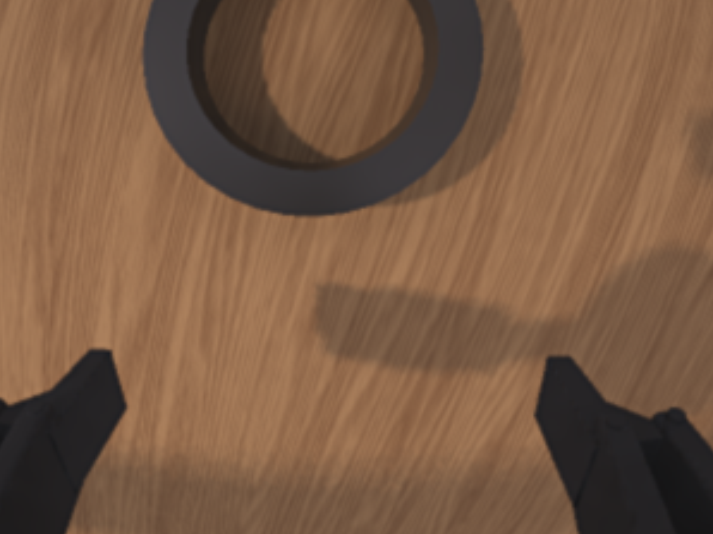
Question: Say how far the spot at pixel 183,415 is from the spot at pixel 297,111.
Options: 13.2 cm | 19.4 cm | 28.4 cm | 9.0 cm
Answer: 13.2 cm

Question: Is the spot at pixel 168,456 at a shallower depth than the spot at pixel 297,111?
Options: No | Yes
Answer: No

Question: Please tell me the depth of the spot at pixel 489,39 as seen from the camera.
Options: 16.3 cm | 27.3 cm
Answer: 16.3 cm

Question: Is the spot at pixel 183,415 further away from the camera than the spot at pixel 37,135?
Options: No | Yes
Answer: Yes

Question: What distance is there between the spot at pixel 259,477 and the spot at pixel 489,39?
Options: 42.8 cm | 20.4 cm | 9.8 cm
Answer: 20.4 cm

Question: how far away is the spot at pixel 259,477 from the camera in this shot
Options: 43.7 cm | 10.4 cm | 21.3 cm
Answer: 21.3 cm

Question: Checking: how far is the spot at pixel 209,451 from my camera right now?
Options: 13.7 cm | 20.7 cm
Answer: 20.7 cm

